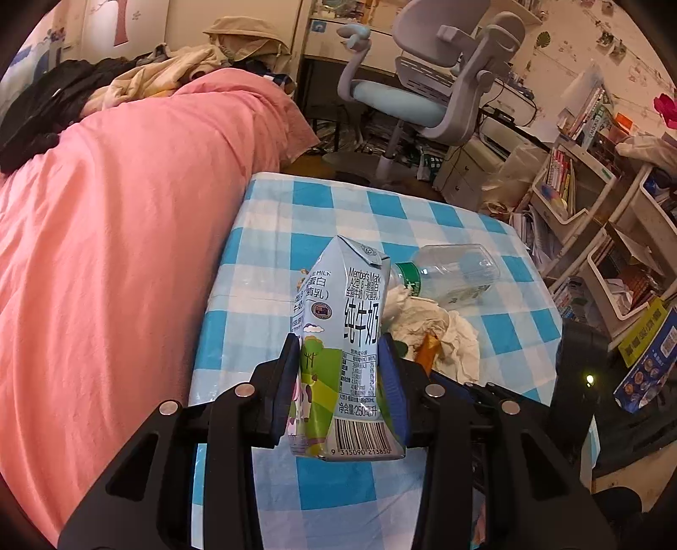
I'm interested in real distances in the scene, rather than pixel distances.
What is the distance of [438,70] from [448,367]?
0.73 m

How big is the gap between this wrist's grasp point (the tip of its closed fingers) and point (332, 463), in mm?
104

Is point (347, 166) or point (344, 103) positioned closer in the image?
point (347, 166)

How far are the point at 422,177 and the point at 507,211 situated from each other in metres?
0.62

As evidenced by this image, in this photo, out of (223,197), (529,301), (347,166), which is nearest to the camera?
(223,197)

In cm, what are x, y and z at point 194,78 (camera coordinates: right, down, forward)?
(-37.9, -52.7, 46.6)

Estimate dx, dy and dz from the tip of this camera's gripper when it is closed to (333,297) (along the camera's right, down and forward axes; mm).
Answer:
(-1, -24, 2)

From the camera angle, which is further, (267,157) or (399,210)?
(267,157)

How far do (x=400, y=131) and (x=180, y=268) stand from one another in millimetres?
824

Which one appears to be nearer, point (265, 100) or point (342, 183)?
point (342, 183)

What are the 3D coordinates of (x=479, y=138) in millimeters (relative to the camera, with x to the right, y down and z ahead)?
(719, -690, 1043)

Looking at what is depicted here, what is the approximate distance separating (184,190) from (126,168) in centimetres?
10.9

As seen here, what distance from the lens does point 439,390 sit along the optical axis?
7.4 cm

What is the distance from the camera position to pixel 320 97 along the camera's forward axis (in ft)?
4.45

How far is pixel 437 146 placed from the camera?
4.324ft

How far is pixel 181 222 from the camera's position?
22.1cm

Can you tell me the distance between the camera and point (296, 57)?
2.483 ft

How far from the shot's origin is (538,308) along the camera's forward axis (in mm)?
311

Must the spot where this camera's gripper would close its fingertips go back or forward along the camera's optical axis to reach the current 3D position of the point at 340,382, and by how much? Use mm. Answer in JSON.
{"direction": "back", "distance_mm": 26}

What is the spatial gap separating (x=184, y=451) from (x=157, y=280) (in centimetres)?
16.9

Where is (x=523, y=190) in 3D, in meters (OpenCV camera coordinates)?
(0.776, -0.353, 0.838)

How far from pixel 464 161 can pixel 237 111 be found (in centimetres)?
109.2

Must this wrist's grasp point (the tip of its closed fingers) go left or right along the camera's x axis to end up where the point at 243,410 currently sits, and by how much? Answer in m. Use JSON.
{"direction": "left", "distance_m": 0.028}

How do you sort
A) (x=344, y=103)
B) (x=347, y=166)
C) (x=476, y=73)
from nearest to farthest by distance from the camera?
(x=476, y=73), (x=347, y=166), (x=344, y=103)

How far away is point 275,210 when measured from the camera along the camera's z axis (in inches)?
12.23

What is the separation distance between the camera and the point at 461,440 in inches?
2.05

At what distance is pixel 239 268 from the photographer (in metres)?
0.24
